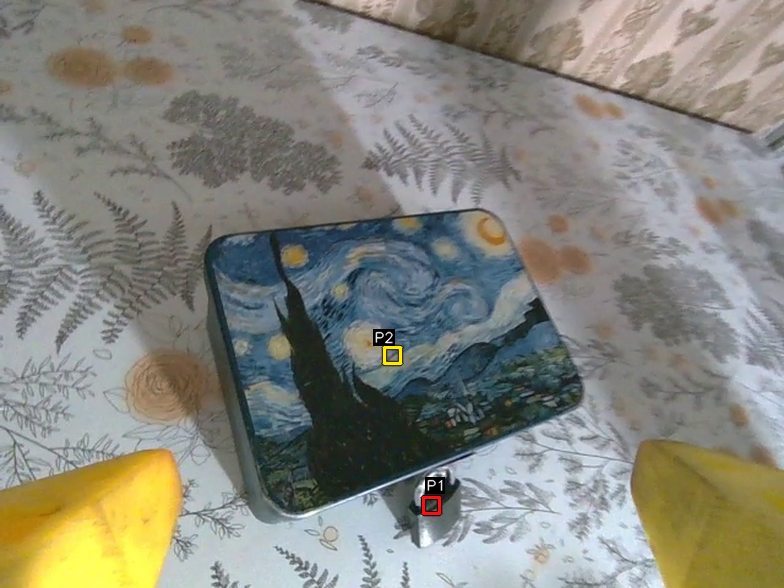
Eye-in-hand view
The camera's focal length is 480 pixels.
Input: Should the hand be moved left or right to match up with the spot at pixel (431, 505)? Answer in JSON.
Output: {"answer": "right"}
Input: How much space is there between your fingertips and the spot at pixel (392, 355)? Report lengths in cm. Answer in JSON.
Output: {"answer_cm": 13.0}
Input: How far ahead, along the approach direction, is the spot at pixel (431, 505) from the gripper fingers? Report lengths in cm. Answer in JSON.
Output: {"answer_cm": 10.4}
